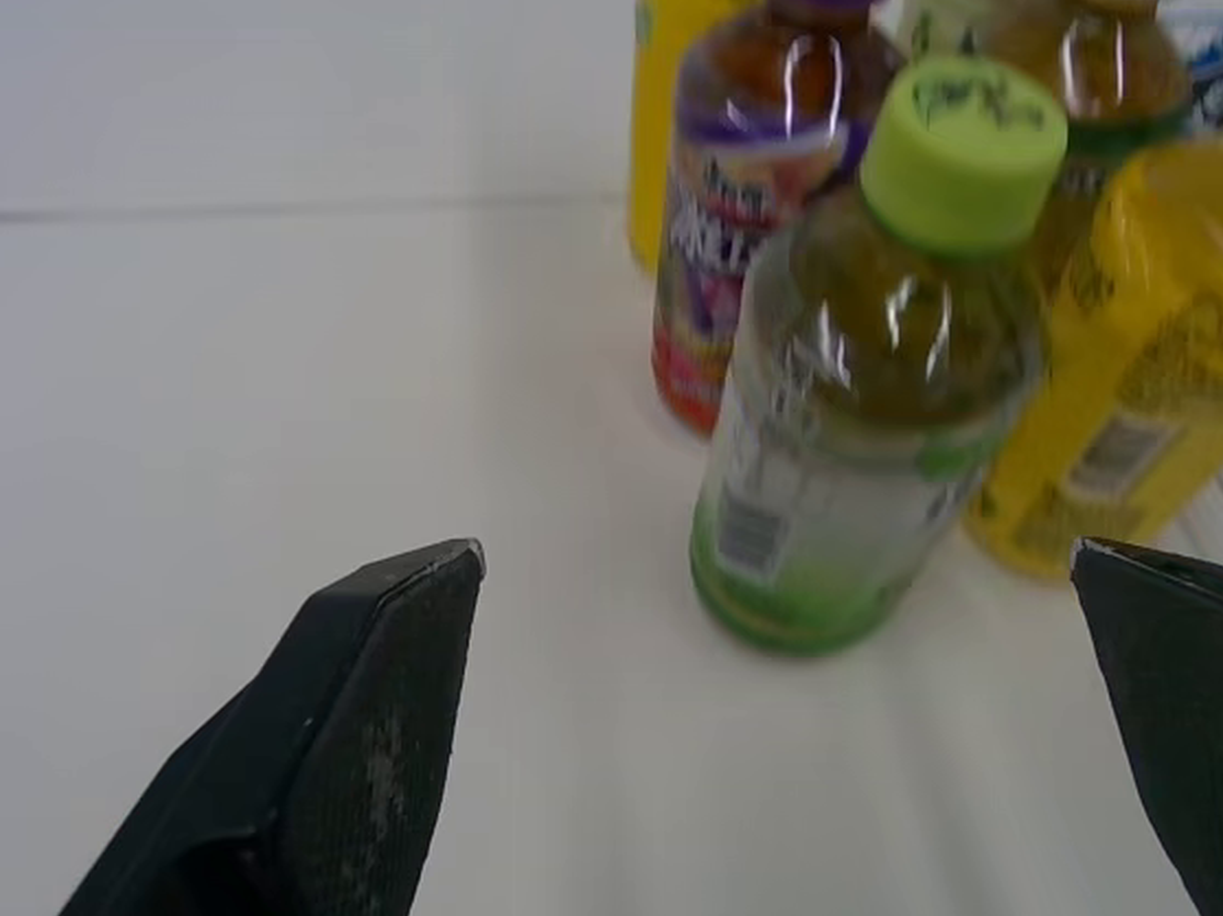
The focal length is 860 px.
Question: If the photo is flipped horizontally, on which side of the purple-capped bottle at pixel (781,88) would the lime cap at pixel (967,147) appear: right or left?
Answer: left

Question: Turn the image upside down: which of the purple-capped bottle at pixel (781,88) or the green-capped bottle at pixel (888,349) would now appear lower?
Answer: the purple-capped bottle

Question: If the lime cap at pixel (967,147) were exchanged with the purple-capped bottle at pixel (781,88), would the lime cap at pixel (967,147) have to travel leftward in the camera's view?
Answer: yes

